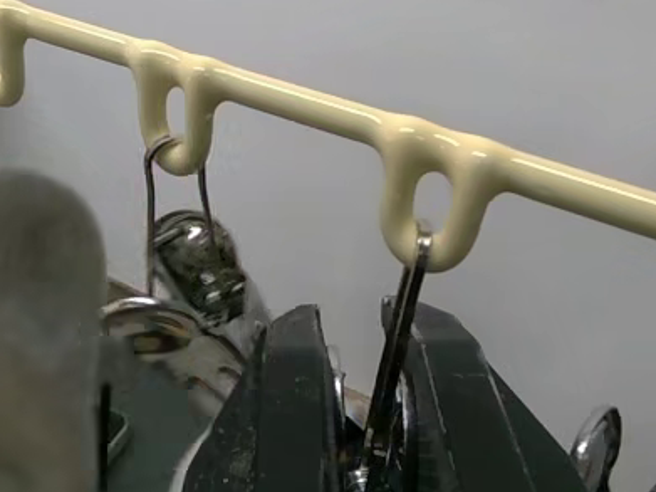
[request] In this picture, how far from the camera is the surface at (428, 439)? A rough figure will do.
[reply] 7 centimeters
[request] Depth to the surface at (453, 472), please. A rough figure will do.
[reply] 7 centimeters
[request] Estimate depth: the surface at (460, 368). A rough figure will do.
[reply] 8 centimeters
